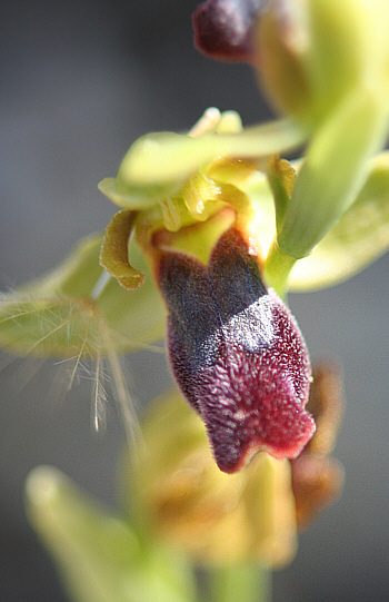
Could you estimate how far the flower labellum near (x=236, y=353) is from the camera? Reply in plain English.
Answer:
Seen from the camera, the flower labellum near (x=236, y=353) lies at a depth of 5.6 centimeters.
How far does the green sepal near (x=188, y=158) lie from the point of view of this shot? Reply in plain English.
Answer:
The distance between the lens and the green sepal near (x=188, y=158) is 4.6 centimeters.
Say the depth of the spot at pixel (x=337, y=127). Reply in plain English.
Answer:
The spot at pixel (x=337, y=127) sits 4.7 centimeters from the camera.
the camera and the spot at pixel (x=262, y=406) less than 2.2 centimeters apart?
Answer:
Nope.
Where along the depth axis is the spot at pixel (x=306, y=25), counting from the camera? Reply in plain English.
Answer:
The z-distance from the camera to the spot at pixel (x=306, y=25) is 4.4 centimeters.
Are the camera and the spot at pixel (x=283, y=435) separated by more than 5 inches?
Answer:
Nope.
